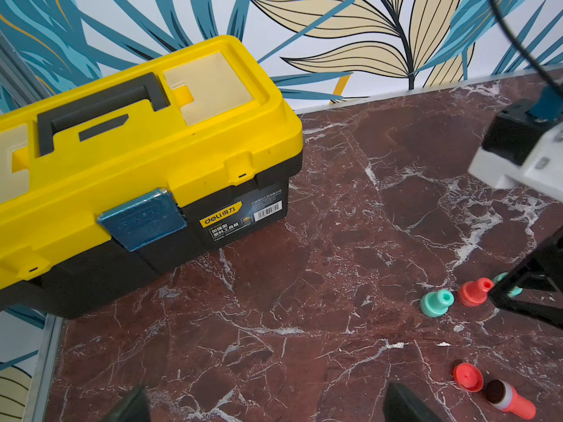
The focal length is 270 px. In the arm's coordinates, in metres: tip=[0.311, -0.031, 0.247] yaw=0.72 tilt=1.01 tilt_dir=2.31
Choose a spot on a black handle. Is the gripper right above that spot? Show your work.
Black handle: at (91, 106)
Where the gripper would land: (277, 409)
Gap right in the image ≈ -0.183 m
Gap up in the image ≈ 0.251 m
Image right, in the arm's axes = (cos(yaw), sin(yaw)) = (cos(0.72), sin(0.72)) = (0.752, 0.659)
Image up, in the arm's axes = (-sin(yaw), cos(yaw)) = (-0.659, 0.752)
Move = gap right · image right + gap up · image up = -0.183 · (0.752, 0.659) + 0.251 · (-0.659, 0.752) = (-0.303, 0.068) m
Target = tip + move = (0.311, -0.031) + (-0.303, 0.068) = (0.008, 0.037) m
Length of the move = √((-0.303)² + 0.068²) = 0.311 m
Lined up (within 0.02 m)? 0.311 ≥ 0.02, so no
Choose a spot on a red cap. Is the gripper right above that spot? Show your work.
Red cap: at (468, 376)
Where the gripper would land: (277, 409)
Gap right in the image ≈ 0.210 m
Gap up in the image ≈ 0.027 m
Image right, in the arm's axes = (cos(yaw), sin(yaw)) = (cos(0.72), sin(0.72)) = (0.752, 0.659)
Image up, in the arm's axes = (-sin(yaw), cos(yaw)) = (-0.659, 0.752)
Move = gap right · image right + gap up · image up = 0.210 · (0.752, 0.659) + 0.027 · (-0.659, 0.752) = (0.140, 0.159) m
Target = tip + move = (0.311, -0.031) + (0.140, 0.159) = (0.451, 0.128) m
Length of the move = √(0.140² + 0.159²) = 0.212 m
Lined up (within 0.02 m)? 0.212 ≥ 0.02, so no
